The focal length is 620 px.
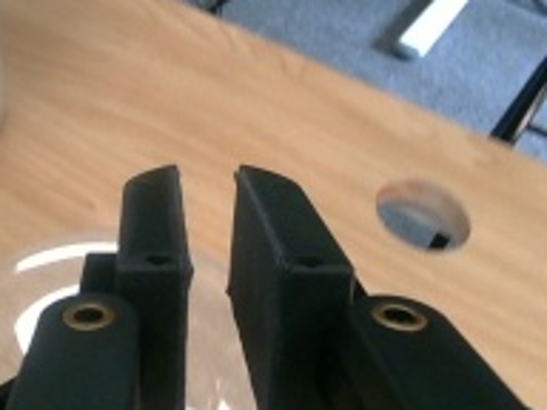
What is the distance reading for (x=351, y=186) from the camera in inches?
14.05

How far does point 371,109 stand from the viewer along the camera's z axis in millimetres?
405

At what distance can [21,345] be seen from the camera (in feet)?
0.82

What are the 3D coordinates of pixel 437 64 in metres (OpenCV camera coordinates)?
(0.369, -0.329, 1.539)

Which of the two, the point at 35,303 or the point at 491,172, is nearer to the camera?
the point at 35,303

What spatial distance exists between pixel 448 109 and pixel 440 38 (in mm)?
272

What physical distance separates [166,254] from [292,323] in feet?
0.06

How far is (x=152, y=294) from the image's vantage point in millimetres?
76

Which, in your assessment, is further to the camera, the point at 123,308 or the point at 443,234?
the point at 443,234

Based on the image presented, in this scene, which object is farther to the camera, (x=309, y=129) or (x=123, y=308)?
(x=309, y=129)

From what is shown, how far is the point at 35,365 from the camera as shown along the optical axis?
0.195 ft

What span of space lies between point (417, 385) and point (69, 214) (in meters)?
0.27

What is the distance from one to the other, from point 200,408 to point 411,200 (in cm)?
18.2

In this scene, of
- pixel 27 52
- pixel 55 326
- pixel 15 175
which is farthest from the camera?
pixel 27 52

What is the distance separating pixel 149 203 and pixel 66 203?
0.23 meters

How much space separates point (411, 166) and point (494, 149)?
0.06m

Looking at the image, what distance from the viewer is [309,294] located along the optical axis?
7.8cm

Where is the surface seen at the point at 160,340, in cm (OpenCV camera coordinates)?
(-1.4, 1.7, 7.8)

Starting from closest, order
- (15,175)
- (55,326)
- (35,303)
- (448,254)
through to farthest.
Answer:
(55,326) → (35,303) → (15,175) → (448,254)

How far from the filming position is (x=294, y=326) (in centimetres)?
7.9

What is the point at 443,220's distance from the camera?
0.37m

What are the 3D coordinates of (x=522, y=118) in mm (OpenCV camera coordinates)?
(325, -117, 911)

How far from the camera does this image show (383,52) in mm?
1534
